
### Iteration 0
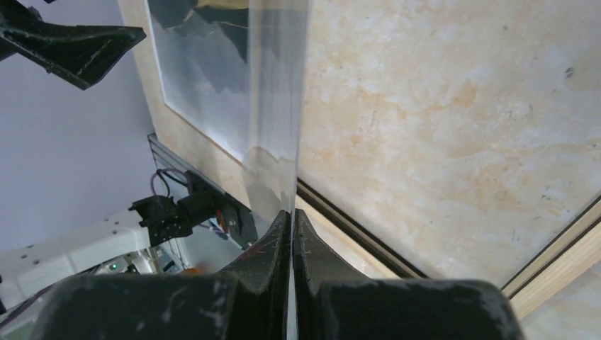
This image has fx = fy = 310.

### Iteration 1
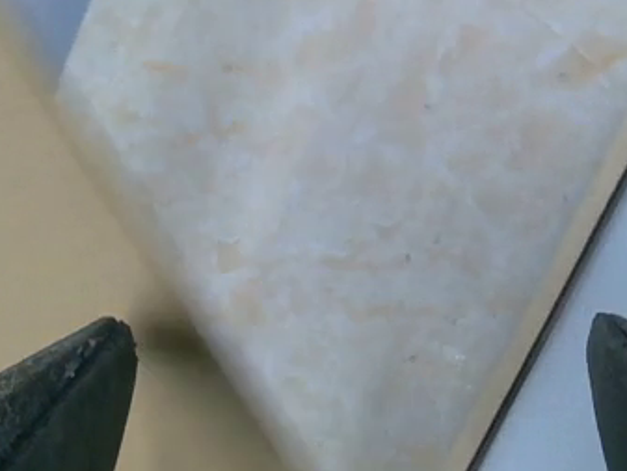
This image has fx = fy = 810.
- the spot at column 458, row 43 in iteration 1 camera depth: 565 millimeters
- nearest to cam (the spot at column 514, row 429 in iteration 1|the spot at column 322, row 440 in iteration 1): the spot at column 514, row 429 in iteration 1
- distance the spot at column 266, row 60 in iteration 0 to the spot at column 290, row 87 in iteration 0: 44 millimeters
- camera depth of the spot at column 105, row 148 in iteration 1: 788 millimeters
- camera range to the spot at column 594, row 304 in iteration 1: 464 millimeters
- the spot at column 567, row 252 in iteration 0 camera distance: 212 millimeters
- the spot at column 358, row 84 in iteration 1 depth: 614 millimeters
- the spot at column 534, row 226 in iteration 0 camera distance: 220 millimeters
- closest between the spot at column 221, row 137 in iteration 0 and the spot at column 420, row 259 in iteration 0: the spot at column 420, row 259 in iteration 0
